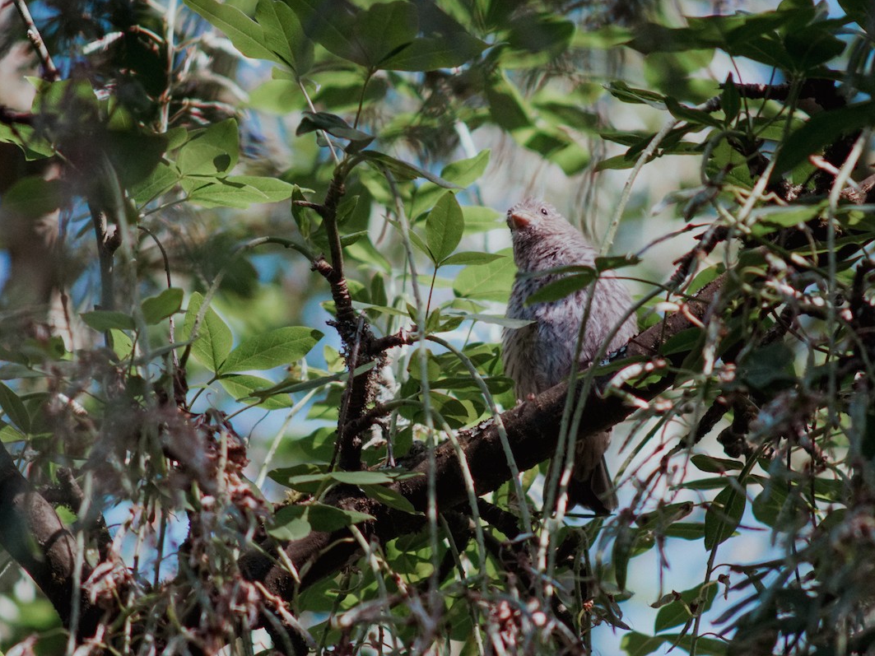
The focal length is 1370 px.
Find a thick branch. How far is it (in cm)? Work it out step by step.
Position in the image: (478, 457)
Endpoints: (265, 583), (723, 279)
Size in the image = √((723 - 265)² + (583 - 279)²) = 550 px
Real size ≈ 24.7 cm
Distance from the camera = focal length · real size / size in the image = 1370 · 24.7 / 550 = 61.5 cm
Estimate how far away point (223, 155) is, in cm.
62.5
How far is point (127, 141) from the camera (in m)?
0.551
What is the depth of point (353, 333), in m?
0.631
